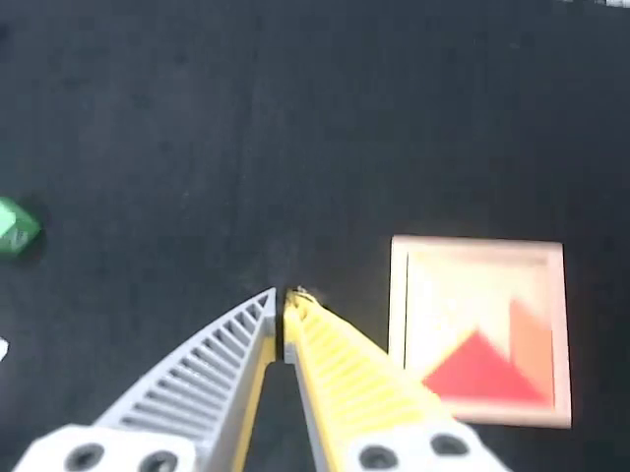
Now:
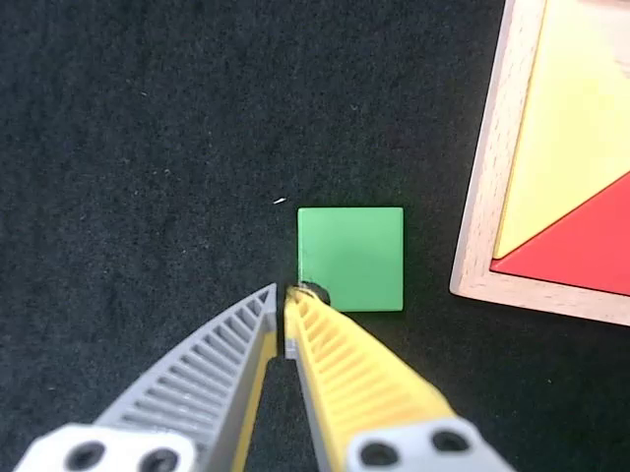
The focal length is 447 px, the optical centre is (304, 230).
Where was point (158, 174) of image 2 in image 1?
hidden
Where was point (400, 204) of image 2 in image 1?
hidden
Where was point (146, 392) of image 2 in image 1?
on the gripper
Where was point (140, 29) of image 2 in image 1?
[228, 291]
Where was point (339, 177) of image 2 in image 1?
hidden
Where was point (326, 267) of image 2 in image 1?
hidden
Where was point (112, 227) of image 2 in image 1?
hidden
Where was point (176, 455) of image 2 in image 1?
on the gripper
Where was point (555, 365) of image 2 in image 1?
hidden
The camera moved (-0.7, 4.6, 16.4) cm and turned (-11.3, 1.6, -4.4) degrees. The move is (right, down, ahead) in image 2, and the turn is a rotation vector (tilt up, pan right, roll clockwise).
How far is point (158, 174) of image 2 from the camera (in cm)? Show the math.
Match in image 1: hidden, so can't triangulate
Depth ≈ 15.8 cm
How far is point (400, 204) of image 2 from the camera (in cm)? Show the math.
Match in image 1: hidden, so can't triangulate
Depth ≈ 15.8 cm
